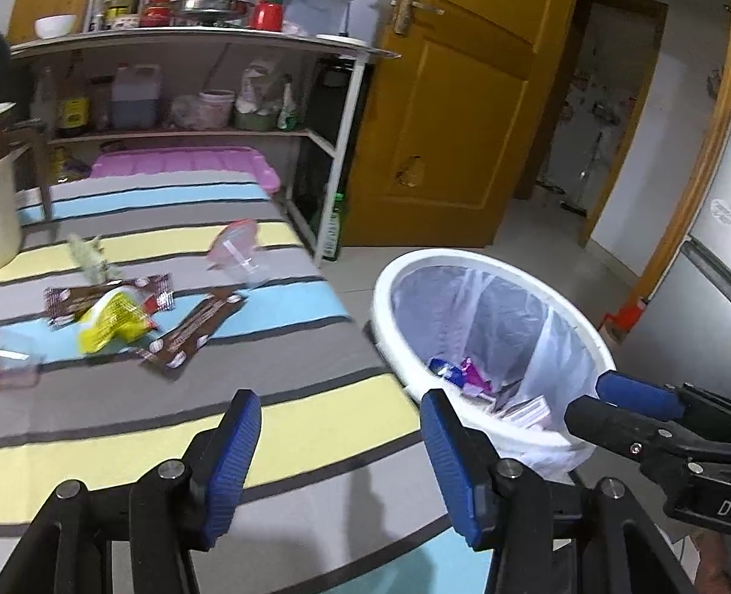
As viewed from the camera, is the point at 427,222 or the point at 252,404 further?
the point at 427,222

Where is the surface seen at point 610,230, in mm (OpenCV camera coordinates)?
(1705, -463, 2125)

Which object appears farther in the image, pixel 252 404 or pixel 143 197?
pixel 143 197

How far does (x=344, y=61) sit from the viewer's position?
1.169m

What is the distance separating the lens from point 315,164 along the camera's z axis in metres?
1.244

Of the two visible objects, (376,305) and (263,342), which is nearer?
(263,342)

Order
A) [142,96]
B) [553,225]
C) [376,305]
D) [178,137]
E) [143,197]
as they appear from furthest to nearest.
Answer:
[553,225] → [178,137] → [142,96] → [143,197] → [376,305]

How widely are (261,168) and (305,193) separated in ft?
1.225

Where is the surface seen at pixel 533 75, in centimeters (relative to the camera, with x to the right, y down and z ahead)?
(70.3, -90.3, 119.8)

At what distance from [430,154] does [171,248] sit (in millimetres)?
1177

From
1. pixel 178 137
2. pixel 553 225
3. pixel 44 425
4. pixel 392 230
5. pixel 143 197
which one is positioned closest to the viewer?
pixel 44 425

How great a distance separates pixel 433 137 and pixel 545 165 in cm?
211.2

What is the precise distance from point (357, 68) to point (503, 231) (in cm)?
145.0

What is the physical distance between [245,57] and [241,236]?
3.861ft

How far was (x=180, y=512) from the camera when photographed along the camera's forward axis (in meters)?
0.060

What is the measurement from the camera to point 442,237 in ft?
5.127

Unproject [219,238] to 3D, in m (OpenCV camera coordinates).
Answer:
(-0.105, -0.043, 0.251)

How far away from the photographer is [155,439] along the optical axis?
0.507 feet

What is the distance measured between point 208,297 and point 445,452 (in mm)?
198

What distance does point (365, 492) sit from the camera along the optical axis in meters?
0.165

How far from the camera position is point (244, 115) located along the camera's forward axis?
104.8 centimetres

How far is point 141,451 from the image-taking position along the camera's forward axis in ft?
0.481

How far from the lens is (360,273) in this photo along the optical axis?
1.278 metres
